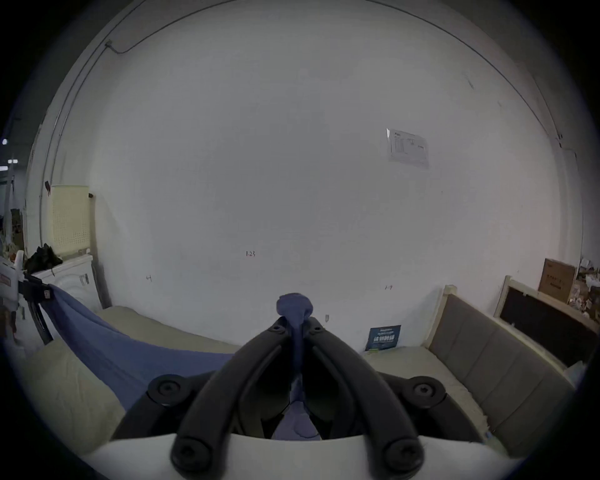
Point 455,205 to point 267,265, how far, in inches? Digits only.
37.7

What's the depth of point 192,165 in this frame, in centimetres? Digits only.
65.2

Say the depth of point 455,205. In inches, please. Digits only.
25.9

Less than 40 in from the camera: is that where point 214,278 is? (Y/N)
Y

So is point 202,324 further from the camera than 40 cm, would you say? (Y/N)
Y

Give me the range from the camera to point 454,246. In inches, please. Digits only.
26.9

